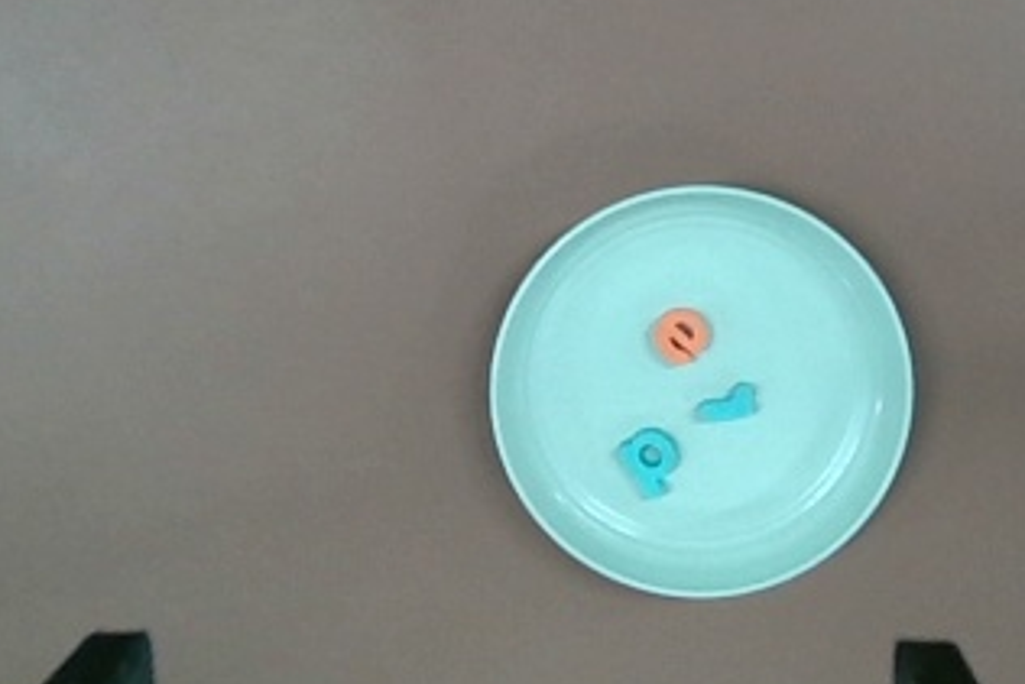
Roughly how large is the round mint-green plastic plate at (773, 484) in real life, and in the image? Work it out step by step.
Physical span ≈ 19.9 cm
Opposite edges: (491, 390), (913, 390)
Span in the image = 913 - 491 = 422 px
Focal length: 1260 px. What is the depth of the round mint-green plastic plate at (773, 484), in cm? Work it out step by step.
Distance from the camera = focal length · physical span / span in the image = 1260 · 19.9 / 422 = 59.4 cm
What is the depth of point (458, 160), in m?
0.605
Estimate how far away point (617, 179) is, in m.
0.604
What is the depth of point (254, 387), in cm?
61.8
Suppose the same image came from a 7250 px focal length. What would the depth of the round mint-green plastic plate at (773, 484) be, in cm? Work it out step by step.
Distance from the camera = focal length · physical span / span in the image = 7250 · 19.9 / 422 = 341.9 cm
